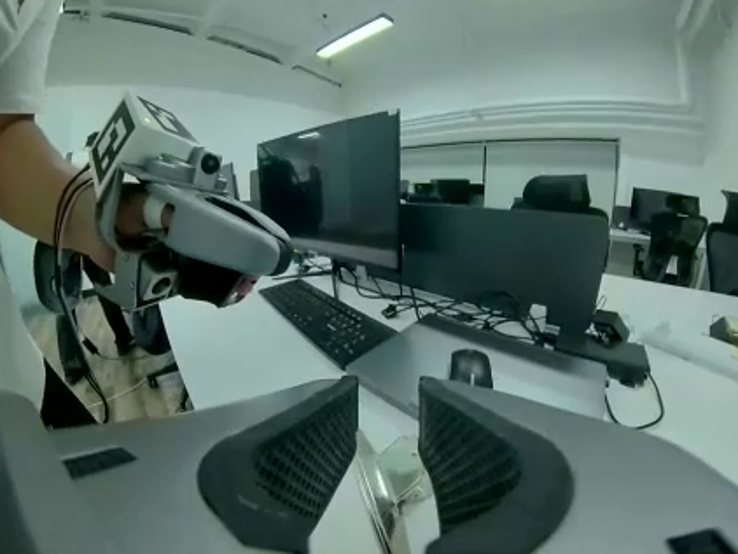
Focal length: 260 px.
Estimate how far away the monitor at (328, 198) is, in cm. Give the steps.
Physical span ≈ 35.7 cm
Edges: (328, 124), (328, 256)
Apparent span = 256 - 124 = 132 px
Distance from the camera = focal length * physical span / apparent span = 260 * 35.7 / 132 = 70.3 cm
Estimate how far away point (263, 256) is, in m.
0.156
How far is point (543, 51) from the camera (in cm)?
241.7
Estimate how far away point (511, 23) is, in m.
2.515
